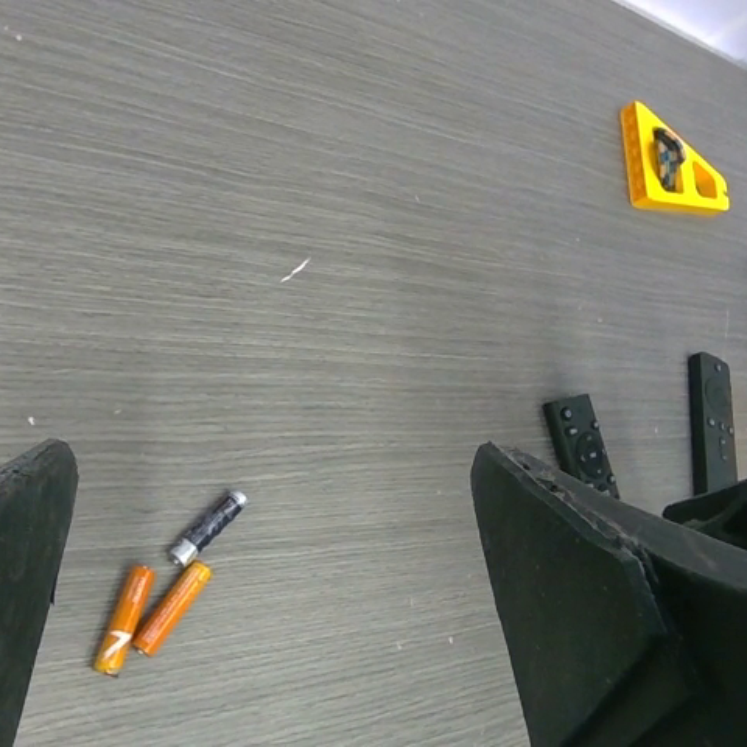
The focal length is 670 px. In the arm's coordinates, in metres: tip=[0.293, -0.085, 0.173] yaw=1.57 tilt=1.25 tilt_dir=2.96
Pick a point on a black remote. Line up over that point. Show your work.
Black remote: pixel (570, 413)
Spot straight below the gripper: (101, 529)
Offset right in the image ≈ 0.287 m
Offset up in the image ≈ 0.086 m
Image right, in the arm's axes = (cos(yaw), sin(yaw)) = (cos(1.57), sin(1.57)) = (0.001, 1.000)
Image up, in the arm's axes = (-sin(yaw), cos(yaw)) = (-1.000, 0.001)
Move = offset right * image right + offset up * image up = 0.287 * (0.001, 1.000) + 0.086 * (-1.000, 0.001) = (-0.086, 0.287) m
Goal = tip + move = (0.293, -0.085) + (-0.086, 0.287) = (0.207, 0.202) m
Distance to move = sqrt((-0.086)^2 + 0.287^2) = 0.300 m
Lined up before the move (within 0.02 m)? 0.300 >= 0.02, so no
